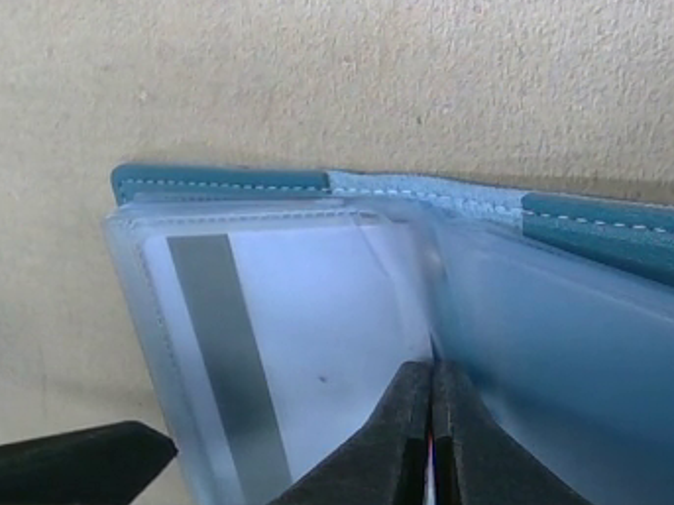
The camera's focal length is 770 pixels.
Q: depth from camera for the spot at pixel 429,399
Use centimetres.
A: 12.0 cm, roughly.
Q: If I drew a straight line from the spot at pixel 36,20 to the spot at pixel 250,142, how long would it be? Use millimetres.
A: About 58 mm, straight-line.
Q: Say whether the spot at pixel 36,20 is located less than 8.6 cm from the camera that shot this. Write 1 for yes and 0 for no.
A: 0
